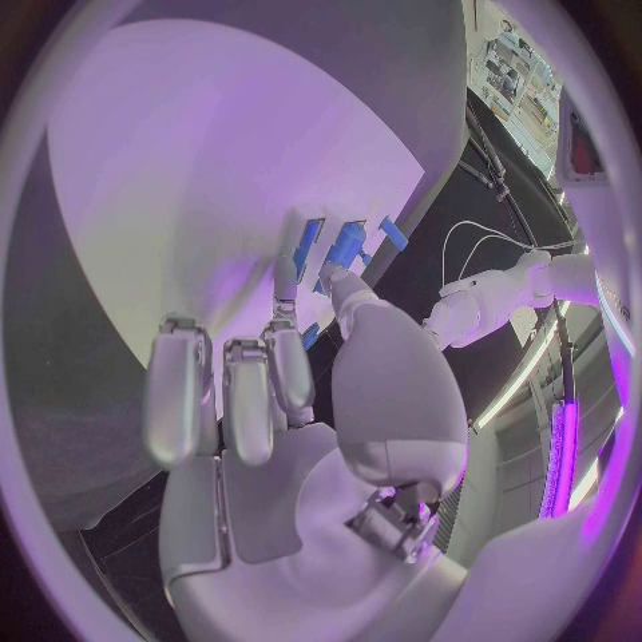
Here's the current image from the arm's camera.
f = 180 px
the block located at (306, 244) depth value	11.1 cm
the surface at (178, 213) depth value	5.4 cm
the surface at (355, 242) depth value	13.2 cm
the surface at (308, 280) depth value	15.5 cm
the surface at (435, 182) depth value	35.1 cm
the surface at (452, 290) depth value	31.2 cm
